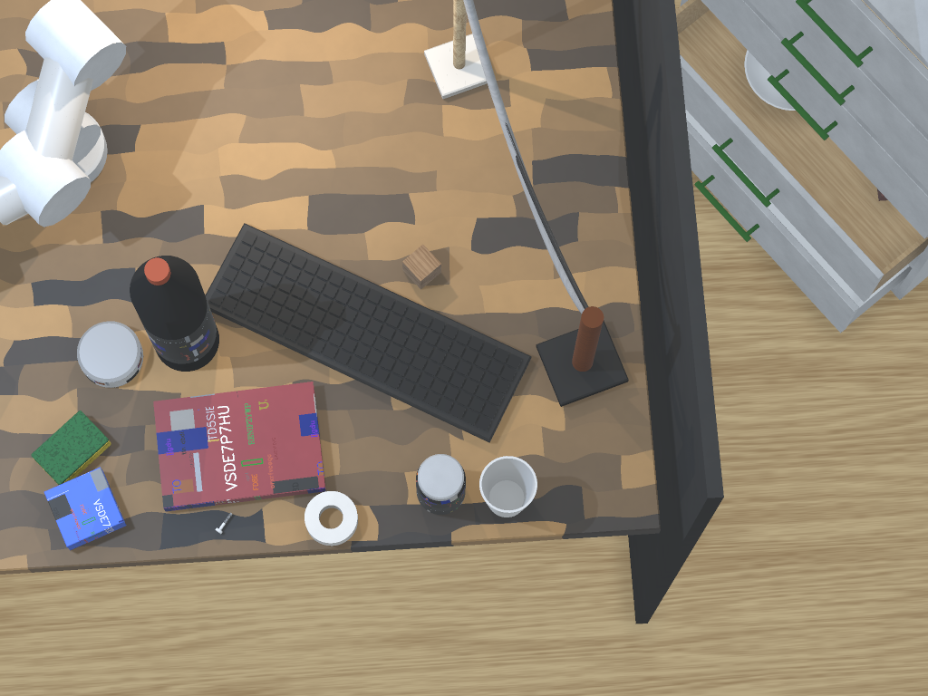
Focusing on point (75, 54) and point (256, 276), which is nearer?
point (75, 54)

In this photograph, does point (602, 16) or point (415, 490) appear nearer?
point (415, 490)

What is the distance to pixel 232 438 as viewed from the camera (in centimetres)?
283.5

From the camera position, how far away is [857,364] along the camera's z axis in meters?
3.716

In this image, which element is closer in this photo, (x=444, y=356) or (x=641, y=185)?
(x=444, y=356)

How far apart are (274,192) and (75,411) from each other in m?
0.404

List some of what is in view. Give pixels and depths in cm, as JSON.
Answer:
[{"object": "cup", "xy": [507, 486], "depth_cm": 283.8}, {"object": "block", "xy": [421, 266], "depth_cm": 288.5}]

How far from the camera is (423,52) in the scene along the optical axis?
3.010 m

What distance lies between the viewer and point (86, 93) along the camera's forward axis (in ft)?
8.941

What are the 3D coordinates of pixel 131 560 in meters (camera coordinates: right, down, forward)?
(-0.436, 0.279, 2.812)

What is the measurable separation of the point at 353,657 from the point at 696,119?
1080 mm

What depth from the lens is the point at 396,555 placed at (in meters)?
3.620

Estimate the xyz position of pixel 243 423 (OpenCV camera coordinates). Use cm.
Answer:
(-29.2, 10.0, 284.0)

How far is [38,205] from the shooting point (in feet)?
8.852

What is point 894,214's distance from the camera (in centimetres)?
361.9

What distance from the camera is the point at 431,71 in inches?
117.88

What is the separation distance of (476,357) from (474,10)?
46.6 cm

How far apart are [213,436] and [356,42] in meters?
0.603
